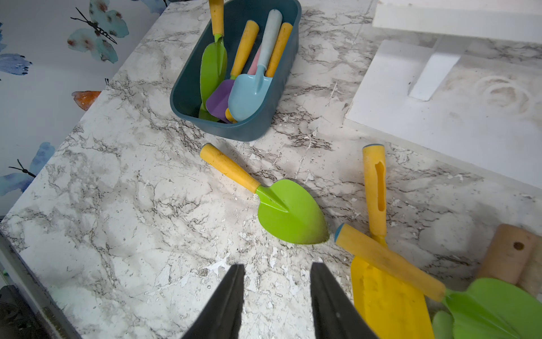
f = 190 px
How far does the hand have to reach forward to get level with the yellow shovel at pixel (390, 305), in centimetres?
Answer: 5.6
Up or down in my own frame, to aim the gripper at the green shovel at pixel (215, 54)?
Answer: up
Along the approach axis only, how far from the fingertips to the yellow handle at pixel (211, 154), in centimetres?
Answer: 19.2
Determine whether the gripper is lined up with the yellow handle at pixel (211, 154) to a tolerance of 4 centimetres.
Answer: No.
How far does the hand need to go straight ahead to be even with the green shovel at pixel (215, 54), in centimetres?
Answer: 29.1
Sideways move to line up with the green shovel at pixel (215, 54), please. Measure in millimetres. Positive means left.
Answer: +96
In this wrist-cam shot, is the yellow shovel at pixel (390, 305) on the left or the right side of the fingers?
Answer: right
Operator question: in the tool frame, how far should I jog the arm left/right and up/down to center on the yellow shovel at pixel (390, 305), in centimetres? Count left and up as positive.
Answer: -12.2, -12.0
